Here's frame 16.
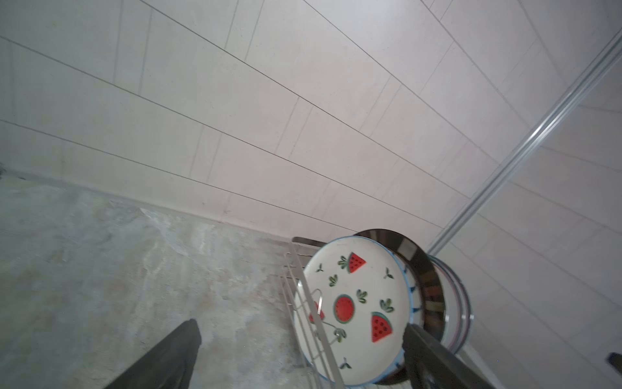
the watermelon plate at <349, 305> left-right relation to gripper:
right
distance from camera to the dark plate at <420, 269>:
332 mm
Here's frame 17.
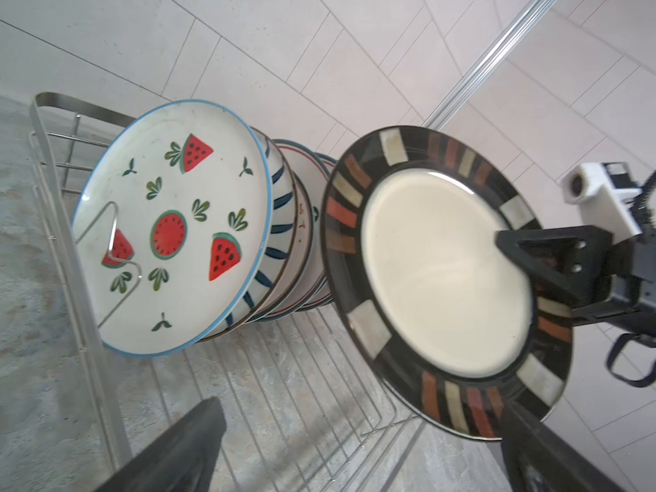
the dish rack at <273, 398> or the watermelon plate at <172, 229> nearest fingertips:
the watermelon plate
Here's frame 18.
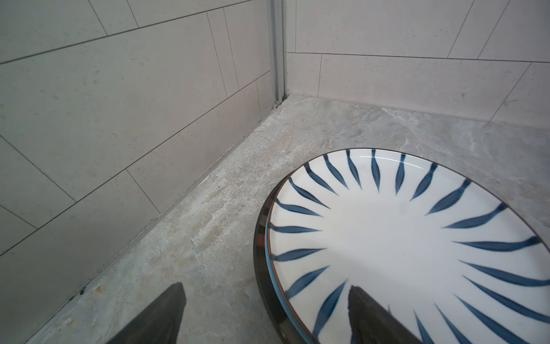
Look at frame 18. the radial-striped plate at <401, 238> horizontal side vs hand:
right
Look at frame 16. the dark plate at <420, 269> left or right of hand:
right
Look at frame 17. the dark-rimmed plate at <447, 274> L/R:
right
